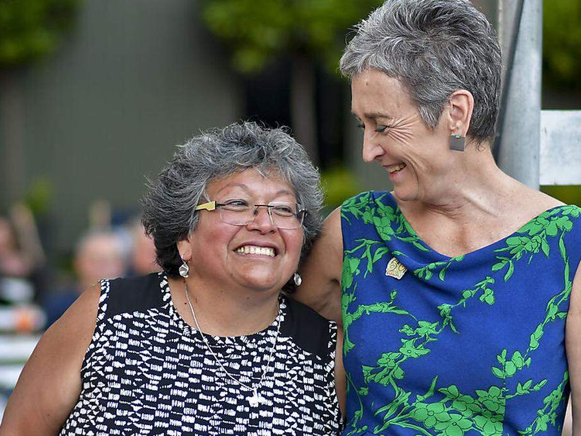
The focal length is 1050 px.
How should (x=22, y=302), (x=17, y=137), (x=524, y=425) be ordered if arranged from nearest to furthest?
(x=524, y=425) < (x=22, y=302) < (x=17, y=137)

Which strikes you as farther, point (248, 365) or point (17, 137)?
point (17, 137)

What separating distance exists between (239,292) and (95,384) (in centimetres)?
42

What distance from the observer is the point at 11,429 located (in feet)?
8.62

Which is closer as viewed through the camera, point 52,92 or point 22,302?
point 22,302

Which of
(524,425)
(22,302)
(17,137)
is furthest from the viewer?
(17,137)

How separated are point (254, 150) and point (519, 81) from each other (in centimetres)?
66

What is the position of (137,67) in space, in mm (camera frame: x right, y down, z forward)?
(-1974, -1937, 13411)

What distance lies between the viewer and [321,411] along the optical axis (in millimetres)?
2573

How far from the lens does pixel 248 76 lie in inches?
538

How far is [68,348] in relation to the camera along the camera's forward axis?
2.58m

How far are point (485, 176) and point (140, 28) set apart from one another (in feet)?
38.2

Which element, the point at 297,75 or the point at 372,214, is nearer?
the point at 372,214

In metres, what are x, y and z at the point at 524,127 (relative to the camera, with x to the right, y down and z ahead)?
(0.54, -0.21, 2.45)

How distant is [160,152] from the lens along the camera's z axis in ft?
44.9

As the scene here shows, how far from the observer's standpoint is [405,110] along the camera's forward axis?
2183 millimetres

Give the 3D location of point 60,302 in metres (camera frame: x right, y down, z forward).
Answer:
(-1.26, 0.46, 5.69)

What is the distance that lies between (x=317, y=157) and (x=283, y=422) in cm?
1127

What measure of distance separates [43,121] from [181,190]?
11.0m

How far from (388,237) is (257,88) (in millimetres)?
11490

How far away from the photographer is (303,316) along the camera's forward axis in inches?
106

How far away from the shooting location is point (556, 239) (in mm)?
2180

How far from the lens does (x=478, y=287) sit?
223 cm
